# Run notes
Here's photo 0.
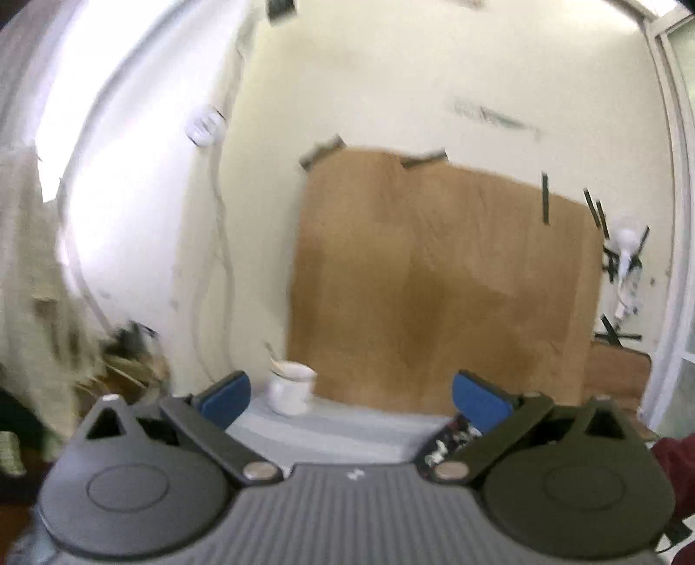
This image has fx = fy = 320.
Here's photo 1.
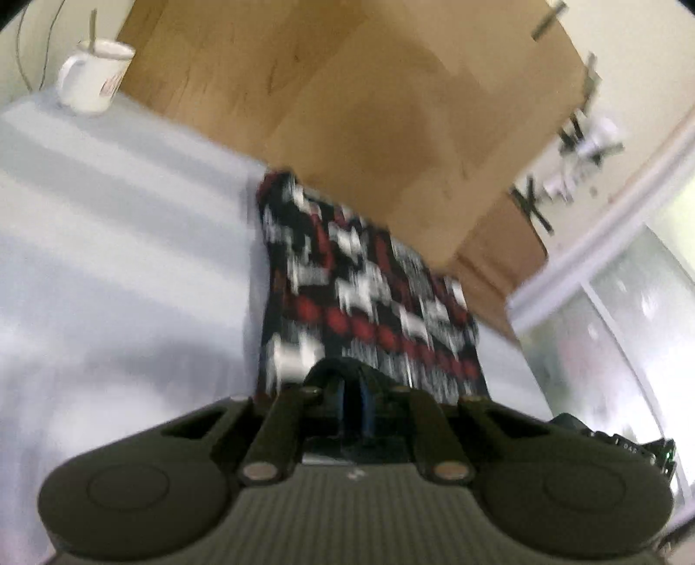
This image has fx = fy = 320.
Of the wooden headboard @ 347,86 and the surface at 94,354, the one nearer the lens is the surface at 94,354.
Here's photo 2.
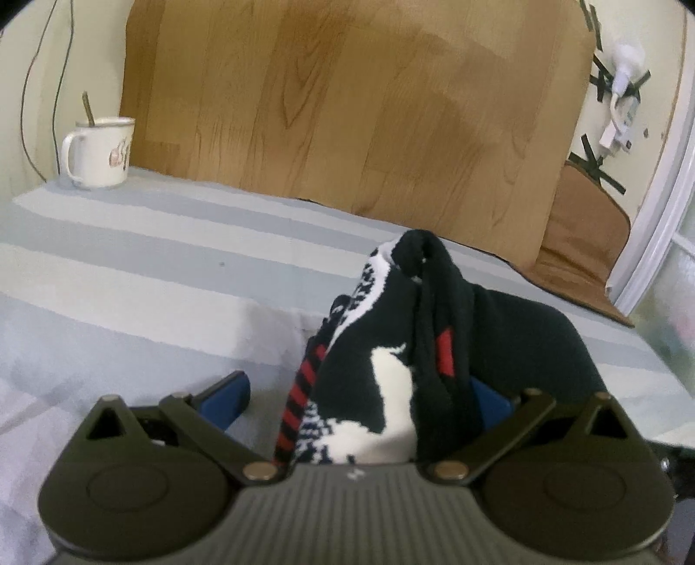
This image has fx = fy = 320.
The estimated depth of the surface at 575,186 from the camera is 510 millimetres.
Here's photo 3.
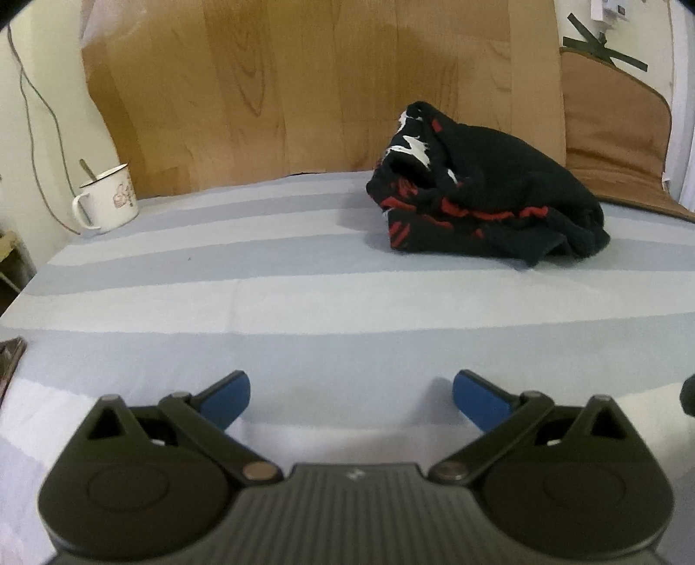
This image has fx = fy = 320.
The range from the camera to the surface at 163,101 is 373 millimetres.
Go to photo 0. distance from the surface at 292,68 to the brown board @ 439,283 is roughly 608 millimetres
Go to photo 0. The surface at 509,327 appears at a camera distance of 712 millimetres.
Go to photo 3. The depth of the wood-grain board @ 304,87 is 397 millimetres.
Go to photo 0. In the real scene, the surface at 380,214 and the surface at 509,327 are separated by 404 millimetres, point to point.
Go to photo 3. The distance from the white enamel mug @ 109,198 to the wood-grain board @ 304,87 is 333 millimetres.
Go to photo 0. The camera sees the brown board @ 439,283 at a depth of 678 millimetres.
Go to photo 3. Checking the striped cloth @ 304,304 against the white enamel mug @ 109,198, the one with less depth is the striped cloth.
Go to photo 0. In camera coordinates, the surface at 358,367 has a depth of 719 millimetres.
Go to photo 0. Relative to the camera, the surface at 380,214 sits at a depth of 648 millimetres.
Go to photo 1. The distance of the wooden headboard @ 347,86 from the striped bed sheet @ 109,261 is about 413 millimetres.
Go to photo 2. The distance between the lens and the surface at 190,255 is 238 millimetres.
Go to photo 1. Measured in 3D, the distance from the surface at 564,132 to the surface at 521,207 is 224 millimetres.
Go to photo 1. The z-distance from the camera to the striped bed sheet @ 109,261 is 194 millimetres.
